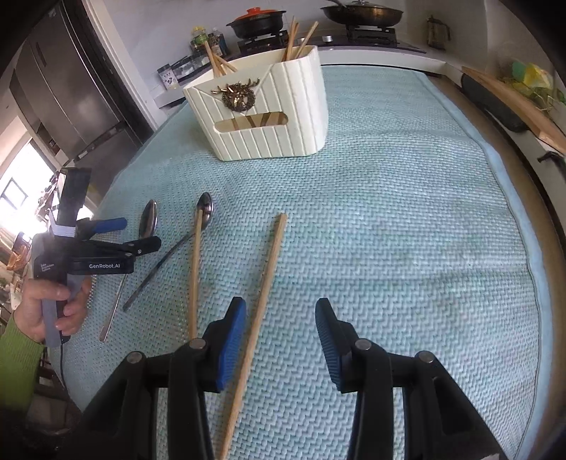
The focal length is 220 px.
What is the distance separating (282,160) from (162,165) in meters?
0.241

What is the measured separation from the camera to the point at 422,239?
0.166 metres

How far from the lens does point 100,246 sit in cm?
17.3

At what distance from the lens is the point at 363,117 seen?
28.5 cm

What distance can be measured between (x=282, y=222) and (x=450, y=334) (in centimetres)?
18.0

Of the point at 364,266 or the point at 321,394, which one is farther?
the point at 364,266

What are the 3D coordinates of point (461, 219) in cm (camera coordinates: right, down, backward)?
(18.3, -2.5, -16.3)

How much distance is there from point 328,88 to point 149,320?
1.665 ft

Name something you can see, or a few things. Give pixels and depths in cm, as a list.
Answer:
- cream holder [262,117]: 21.7 cm

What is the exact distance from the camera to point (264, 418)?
4.90 inches

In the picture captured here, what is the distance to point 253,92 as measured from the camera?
18.6cm

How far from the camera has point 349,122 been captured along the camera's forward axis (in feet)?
0.931

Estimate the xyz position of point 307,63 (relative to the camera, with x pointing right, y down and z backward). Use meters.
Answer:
(0.027, -0.181, -0.160)

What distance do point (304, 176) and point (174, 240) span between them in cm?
17.1

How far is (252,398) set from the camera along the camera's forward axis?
5.31 inches

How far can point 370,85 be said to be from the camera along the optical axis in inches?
13.77

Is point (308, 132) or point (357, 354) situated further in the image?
point (308, 132)

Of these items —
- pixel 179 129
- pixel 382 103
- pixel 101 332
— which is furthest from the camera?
pixel 179 129
